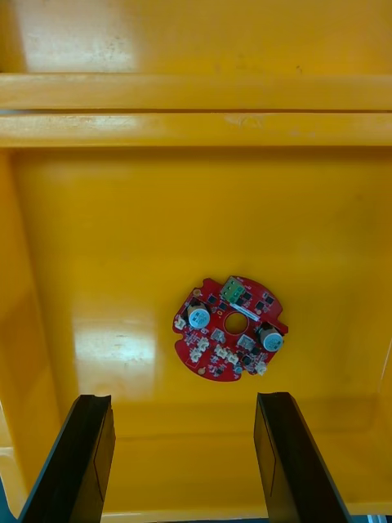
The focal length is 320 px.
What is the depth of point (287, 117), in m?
0.15
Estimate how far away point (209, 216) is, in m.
0.23
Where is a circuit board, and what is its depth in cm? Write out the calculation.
Pixel: (229, 328)
Edge pixels: (200, 375), (257, 283)
Size in the image = √((257 - 200)² + (375 - 283)²) = 108 px
Actual size ≈ 9.0 cm
Distance = focal length × actual size / size in the image = 320 × 9.0 / 108 = 26.7 cm
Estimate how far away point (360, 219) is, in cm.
23.9
